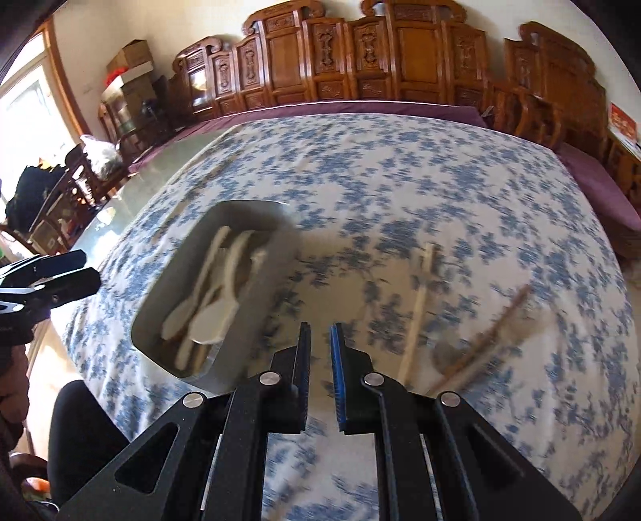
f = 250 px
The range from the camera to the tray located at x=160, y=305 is 0.237 metres.
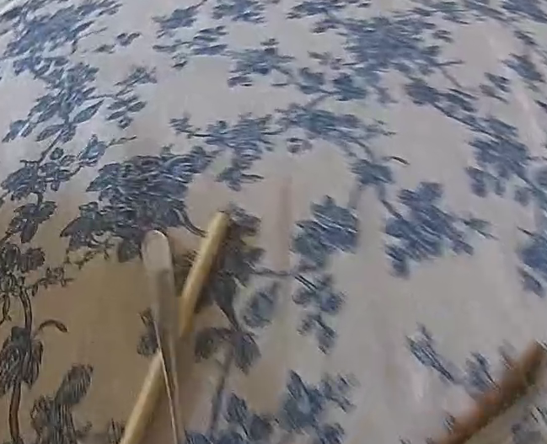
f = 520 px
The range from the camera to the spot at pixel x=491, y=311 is 0.179 metres.
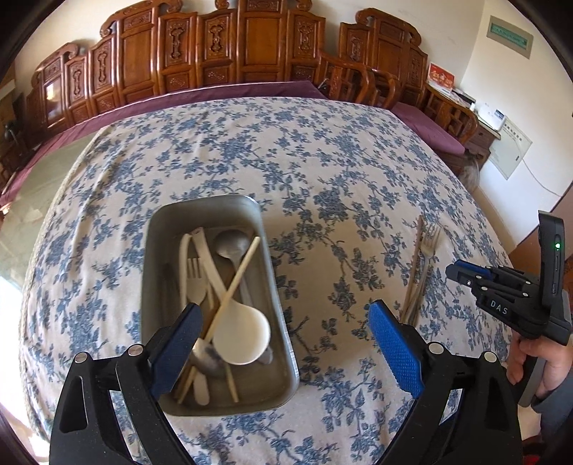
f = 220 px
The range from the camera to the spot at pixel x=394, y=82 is 0.616 metres.
